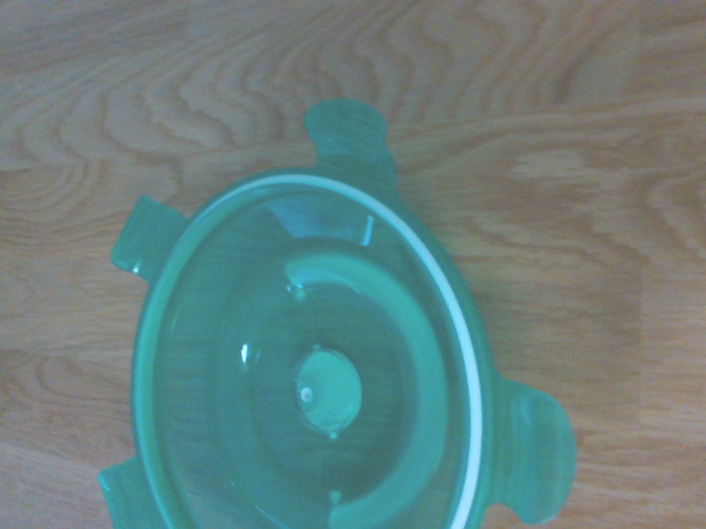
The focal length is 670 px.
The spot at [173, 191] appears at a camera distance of 321 mm.
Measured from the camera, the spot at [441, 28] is 251 mm away.
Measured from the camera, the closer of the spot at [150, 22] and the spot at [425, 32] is the spot at [425, 32].
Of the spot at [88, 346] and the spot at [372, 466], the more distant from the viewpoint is the spot at [88, 346].
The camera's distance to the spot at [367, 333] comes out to 252 mm.
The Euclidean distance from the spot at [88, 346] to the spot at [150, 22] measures 167 mm.
